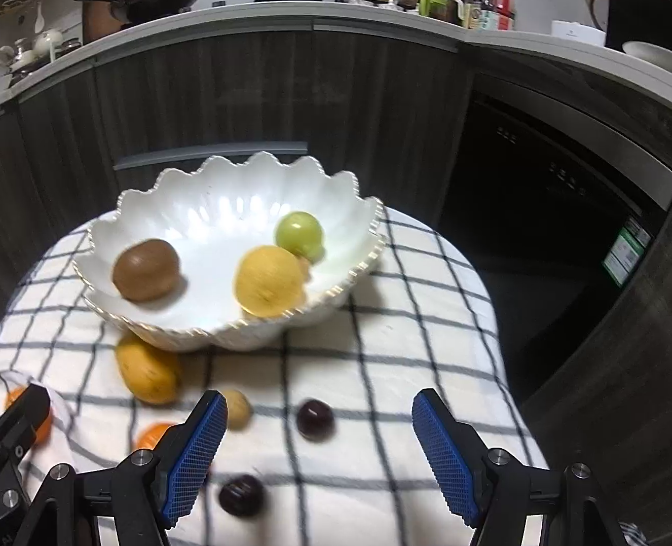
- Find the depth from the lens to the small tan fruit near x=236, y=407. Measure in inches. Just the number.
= 7.2
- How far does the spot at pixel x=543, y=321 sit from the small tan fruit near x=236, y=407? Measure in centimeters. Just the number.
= 51.6
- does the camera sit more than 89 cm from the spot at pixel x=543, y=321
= no
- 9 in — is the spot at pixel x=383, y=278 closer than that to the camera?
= no
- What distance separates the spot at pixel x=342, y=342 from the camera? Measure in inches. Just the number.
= 10.0
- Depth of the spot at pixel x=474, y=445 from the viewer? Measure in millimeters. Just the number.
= 74
